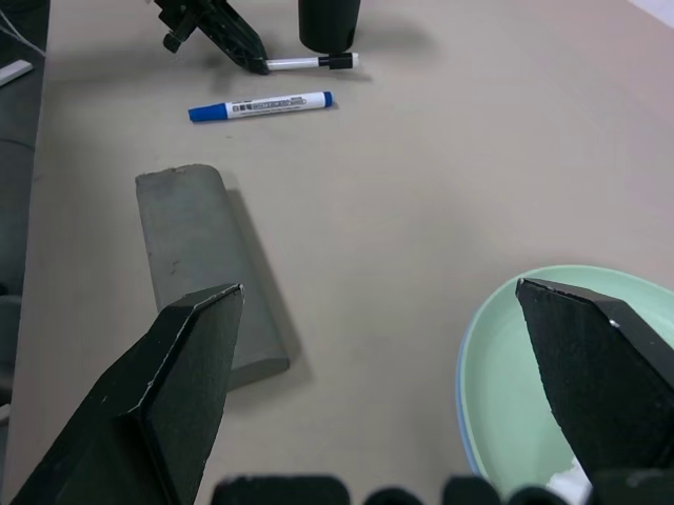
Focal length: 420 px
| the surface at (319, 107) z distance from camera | 36 cm |
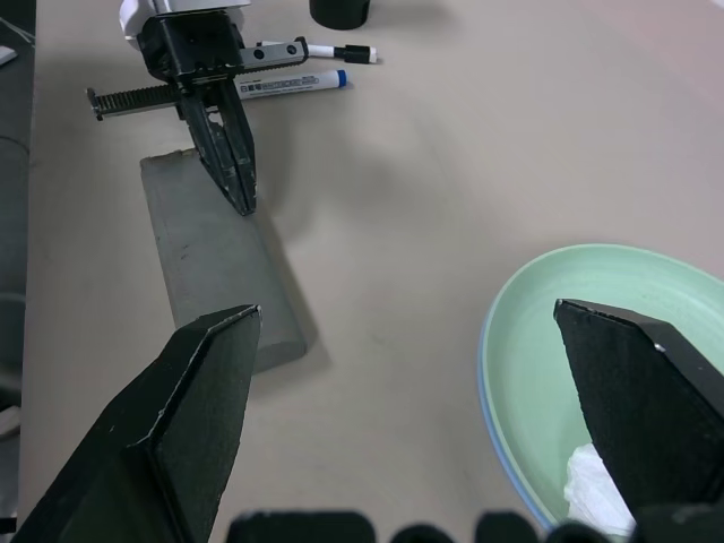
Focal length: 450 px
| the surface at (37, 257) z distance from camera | 25 cm |
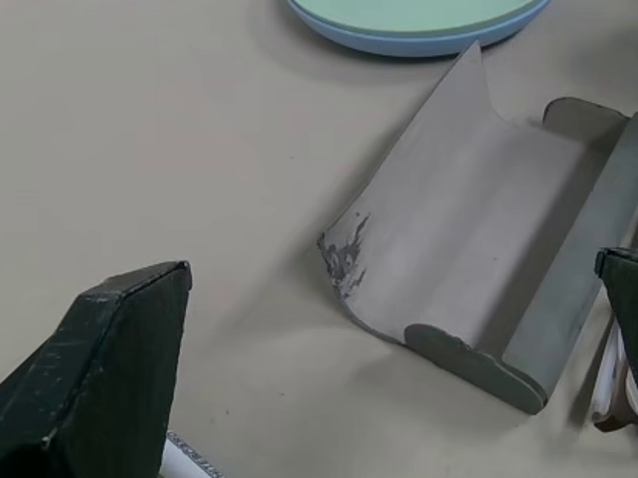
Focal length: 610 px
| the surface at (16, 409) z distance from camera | 6 cm |
